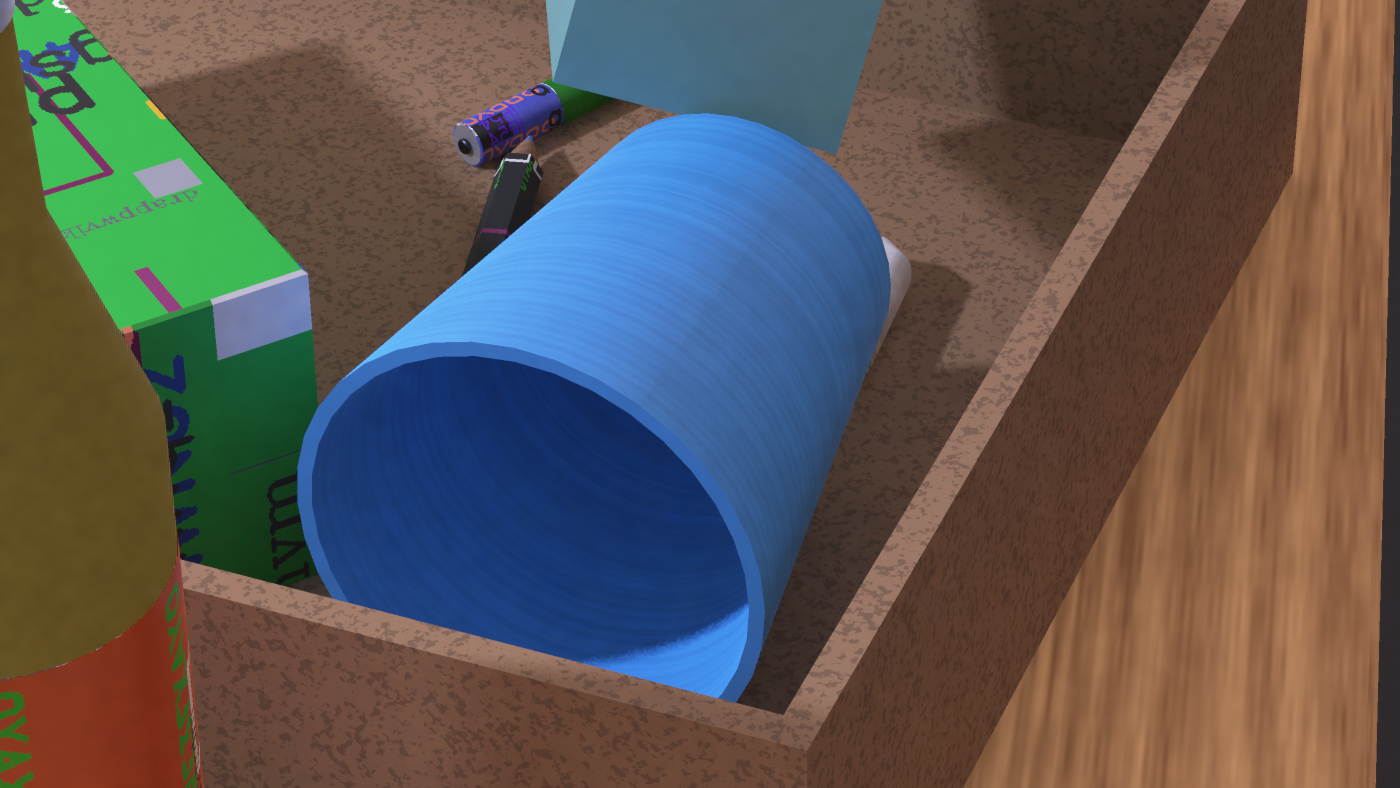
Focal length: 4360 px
The battery at 521,120 is more remote from the camera than the spot at pixel 297,453 by 0.135m.
The spot at pixel 844,170 lies at roughly 0.963m from the camera.
The spot at pixel 841,499 is at a depth of 0.869m.
Measured from the camera, the cup at 559,482 is 0.847m away.
